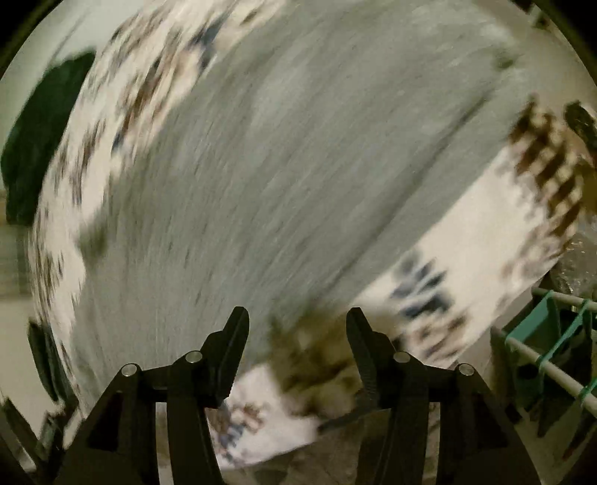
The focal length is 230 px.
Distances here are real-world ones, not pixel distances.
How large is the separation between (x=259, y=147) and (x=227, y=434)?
310mm

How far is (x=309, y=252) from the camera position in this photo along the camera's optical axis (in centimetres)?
16.0

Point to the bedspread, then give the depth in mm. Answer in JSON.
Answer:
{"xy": [466, 243], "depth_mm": 147}

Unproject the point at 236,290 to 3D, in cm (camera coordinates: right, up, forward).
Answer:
(-4.8, -2.9, 17.2)

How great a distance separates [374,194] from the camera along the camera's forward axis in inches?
5.83

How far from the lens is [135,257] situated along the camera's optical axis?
192 mm

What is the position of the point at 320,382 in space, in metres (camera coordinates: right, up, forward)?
(0.020, -0.115, 0.180)

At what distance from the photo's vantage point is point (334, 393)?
0.586 feet

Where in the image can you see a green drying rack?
[552, 343]

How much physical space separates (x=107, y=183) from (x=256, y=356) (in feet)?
0.909

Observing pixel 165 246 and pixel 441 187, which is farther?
pixel 165 246

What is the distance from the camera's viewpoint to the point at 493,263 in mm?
142

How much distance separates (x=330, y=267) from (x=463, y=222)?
0.114 m

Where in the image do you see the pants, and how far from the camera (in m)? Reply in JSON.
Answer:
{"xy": [299, 168], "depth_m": 0.154}

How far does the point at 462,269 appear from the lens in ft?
0.488

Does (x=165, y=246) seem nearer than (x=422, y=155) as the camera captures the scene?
No

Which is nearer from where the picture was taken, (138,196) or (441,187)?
(441,187)

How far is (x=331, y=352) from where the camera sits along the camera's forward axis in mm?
176

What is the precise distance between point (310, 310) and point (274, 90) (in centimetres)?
18.2

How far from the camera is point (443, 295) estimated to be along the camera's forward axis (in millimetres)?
153
